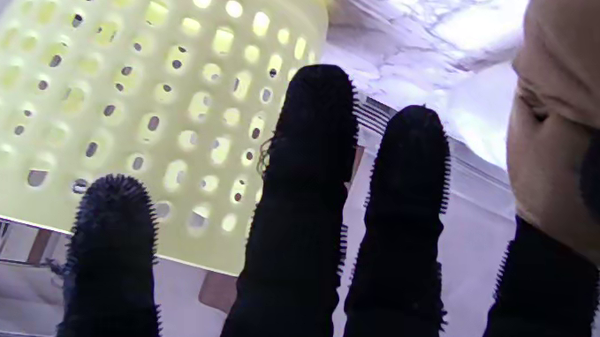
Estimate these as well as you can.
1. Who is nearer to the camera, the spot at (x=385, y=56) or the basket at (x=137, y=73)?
Between the spot at (x=385, y=56) and the basket at (x=137, y=73), the one closer to the camera is the basket at (x=137, y=73).
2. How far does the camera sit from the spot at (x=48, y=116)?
The spot at (x=48, y=116) appears at a camera distance of 233 mm.
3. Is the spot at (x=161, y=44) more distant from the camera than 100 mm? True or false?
true
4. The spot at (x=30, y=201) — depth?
Seen from the camera, the spot at (x=30, y=201) lies at a depth of 227 mm.
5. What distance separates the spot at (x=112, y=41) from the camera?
The spot at (x=112, y=41) sits 236 mm from the camera.
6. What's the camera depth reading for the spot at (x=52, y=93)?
The depth of the spot at (x=52, y=93) is 235 mm.
